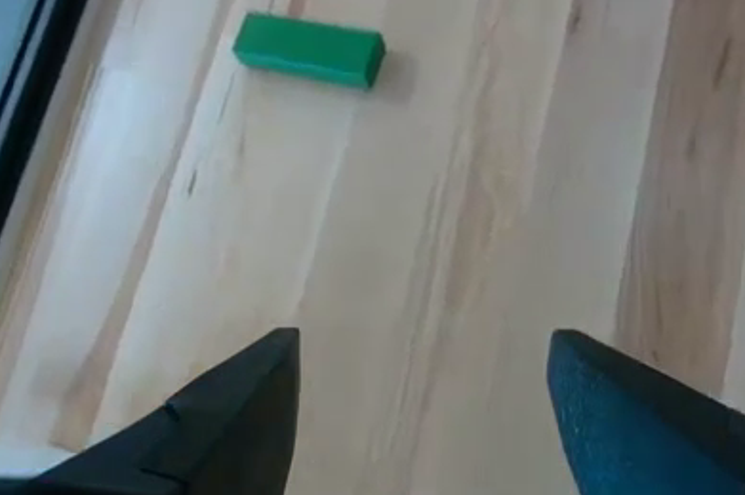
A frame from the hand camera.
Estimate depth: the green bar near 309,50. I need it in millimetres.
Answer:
304 mm
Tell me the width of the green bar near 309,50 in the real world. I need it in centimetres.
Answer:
2.8 cm
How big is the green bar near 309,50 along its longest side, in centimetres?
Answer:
7.7 cm
